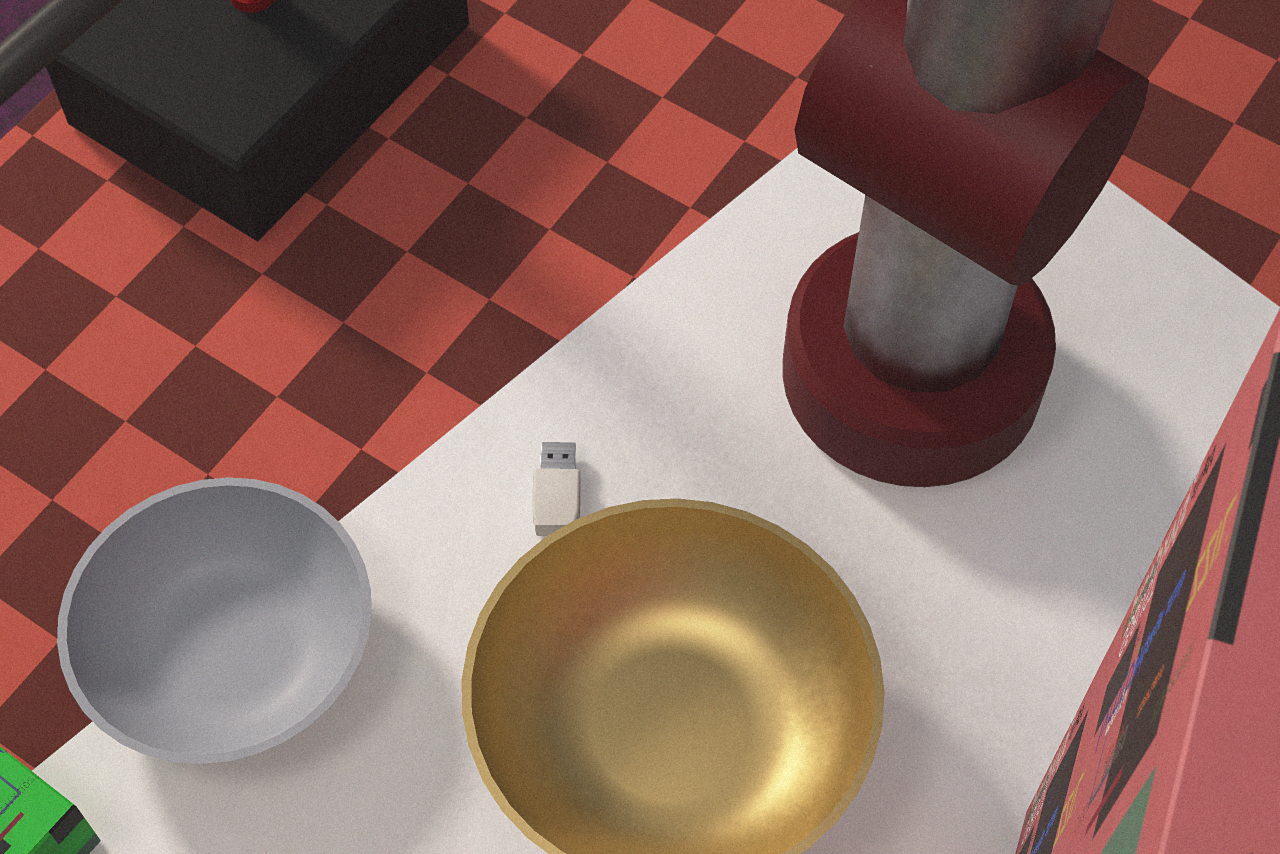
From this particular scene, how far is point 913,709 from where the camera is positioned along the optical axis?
65.8 cm

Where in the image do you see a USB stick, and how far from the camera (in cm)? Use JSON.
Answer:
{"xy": [556, 488], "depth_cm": 68.7}

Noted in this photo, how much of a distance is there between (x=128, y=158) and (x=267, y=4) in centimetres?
8.0

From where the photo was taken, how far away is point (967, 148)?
0.559 meters

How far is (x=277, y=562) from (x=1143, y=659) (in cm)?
33.1

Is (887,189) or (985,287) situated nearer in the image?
(887,189)

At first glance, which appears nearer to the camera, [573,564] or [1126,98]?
[1126,98]

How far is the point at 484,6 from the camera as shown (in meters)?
0.808

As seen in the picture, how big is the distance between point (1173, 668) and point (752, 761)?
277mm

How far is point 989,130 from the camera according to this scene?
0.555 metres

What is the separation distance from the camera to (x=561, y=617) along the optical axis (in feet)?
2.162

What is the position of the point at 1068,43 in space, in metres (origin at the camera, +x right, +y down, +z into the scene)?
(0.114, -0.102, 0.540)

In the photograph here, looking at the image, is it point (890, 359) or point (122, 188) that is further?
point (122, 188)

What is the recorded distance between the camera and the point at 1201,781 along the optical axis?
0.335 m

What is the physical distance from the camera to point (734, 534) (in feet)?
2.155

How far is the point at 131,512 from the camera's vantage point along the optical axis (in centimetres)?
66.4

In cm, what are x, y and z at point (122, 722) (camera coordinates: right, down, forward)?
(-16.2, 9.3, 63.6)

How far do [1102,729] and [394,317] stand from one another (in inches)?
13.44
